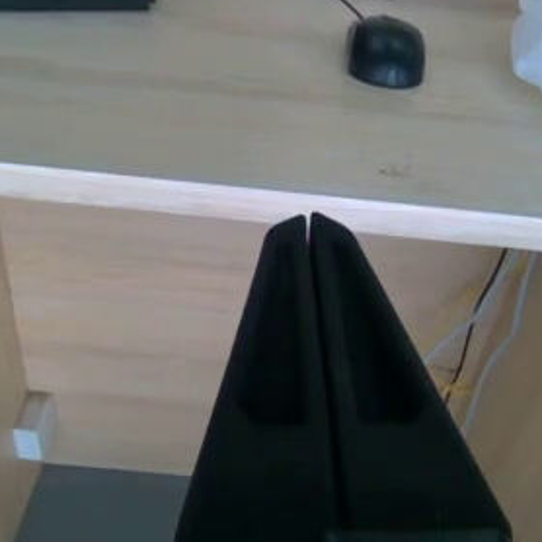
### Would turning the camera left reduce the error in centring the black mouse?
no

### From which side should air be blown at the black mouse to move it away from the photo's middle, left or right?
left

